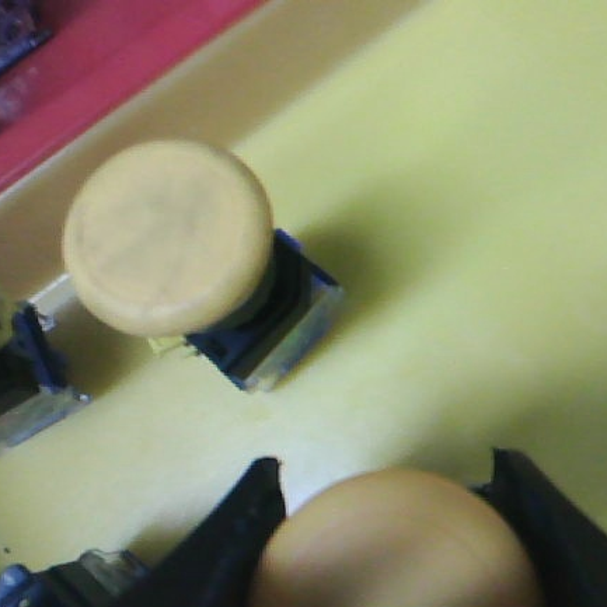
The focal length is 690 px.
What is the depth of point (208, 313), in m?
0.121
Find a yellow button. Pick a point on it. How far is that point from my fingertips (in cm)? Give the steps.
Where the fingertips would meet: pixel (401, 509), depth ≈ 11.7 cm
Yellow button: pixel (168, 230), depth ≈ 12.3 cm
Ahead = object depth - fingertip depth = 12.3 - 11.7 = 0.6 cm
Right of the fingertips ≈ -4.1 cm
Down from the fingertips ≈ -4.8 cm
Straight-line distance = sqrt(ahead^2 + right^2 + down^2) = sqrt(0.6^2 + (-4.1)^2 + (-4.8)^2) = 6.3 cm
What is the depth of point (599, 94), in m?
0.203
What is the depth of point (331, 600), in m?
0.087
